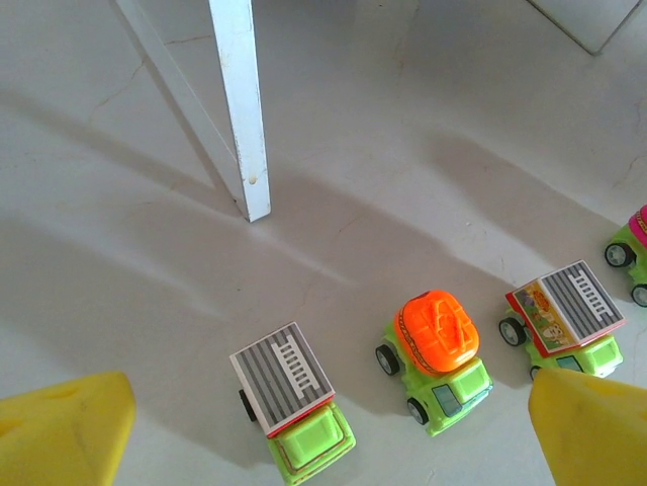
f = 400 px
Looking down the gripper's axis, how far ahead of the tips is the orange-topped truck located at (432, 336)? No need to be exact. ~5 centimeters
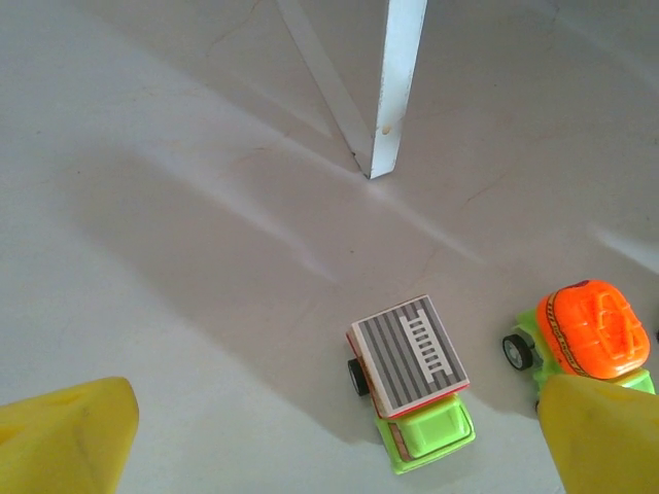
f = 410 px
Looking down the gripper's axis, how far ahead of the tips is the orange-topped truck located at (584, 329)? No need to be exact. ~3 centimeters
